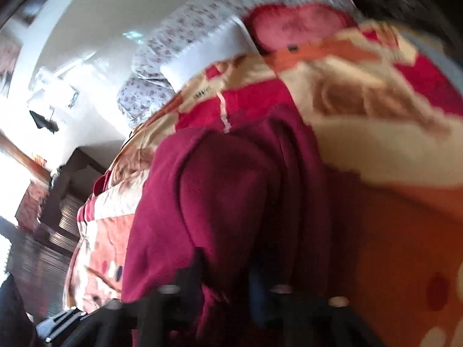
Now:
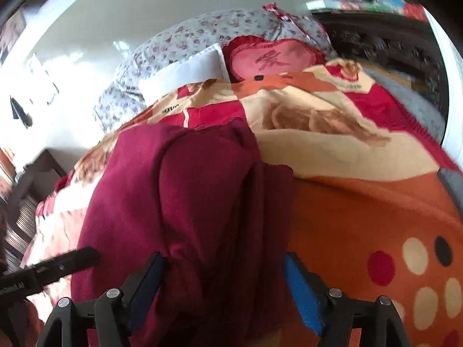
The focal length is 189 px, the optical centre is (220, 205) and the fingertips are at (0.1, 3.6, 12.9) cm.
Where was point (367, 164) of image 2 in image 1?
[434, 159]
